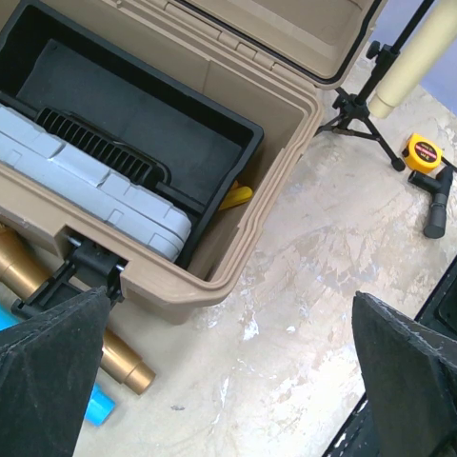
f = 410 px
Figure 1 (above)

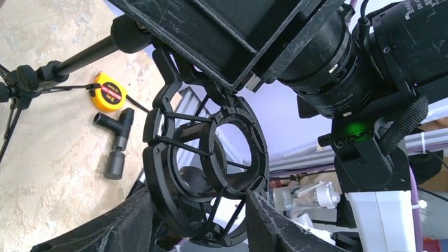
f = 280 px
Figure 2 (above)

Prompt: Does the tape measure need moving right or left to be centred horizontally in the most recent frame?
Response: Right.

